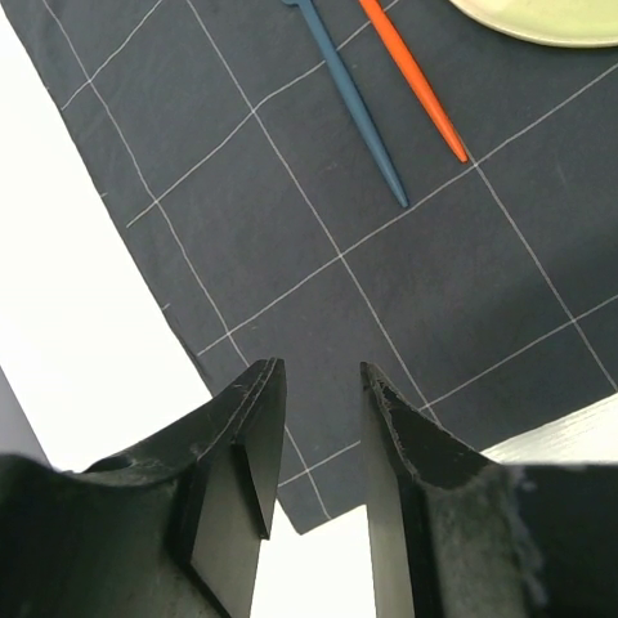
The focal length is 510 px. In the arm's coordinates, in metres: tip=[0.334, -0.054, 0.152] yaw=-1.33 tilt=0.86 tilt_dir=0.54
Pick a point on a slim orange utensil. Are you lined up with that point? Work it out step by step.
Slim orange utensil: pixel (394, 44)
Where the gripper would land, going straight down: (410, 325)
Error right in the image: about -0.010 m
Error up in the image: about 0.150 m
Image right, in the arm's axes = (cos(yaw), sin(yaw)) = (cos(-1.33), sin(-1.33)) = (0.238, -0.971)
Image up, in the arm's axes = (-sin(yaw), cos(yaw)) = (0.971, 0.238)
Move = error right * image right + error up * image up = -0.010 * (0.238, -0.971) + 0.150 * (0.971, 0.238) = (0.143, 0.045) m
Goal = tip + move = (0.334, -0.054) + (0.143, 0.045) = (0.477, -0.009) m
Length of the move = sqrt(0.143^2 + 0.045^2) = 0.150 m
Lined up (within 0.02 m)? 0.150 >= 0.02, so no
